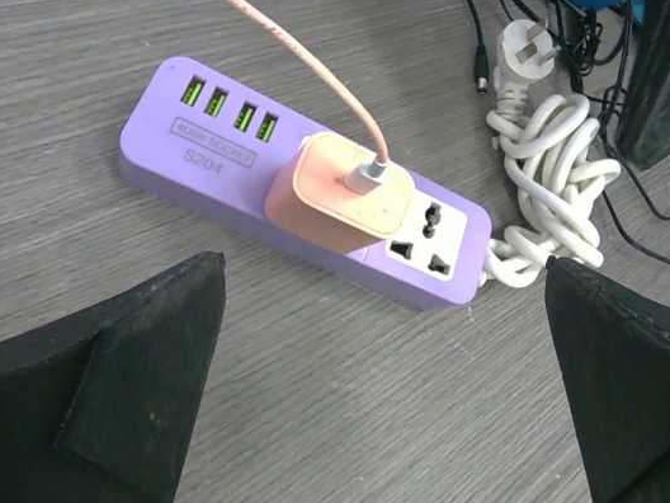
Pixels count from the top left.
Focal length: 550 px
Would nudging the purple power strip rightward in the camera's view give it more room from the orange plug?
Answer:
no
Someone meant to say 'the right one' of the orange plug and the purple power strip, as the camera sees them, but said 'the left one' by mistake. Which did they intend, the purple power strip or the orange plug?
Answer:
the orange plug
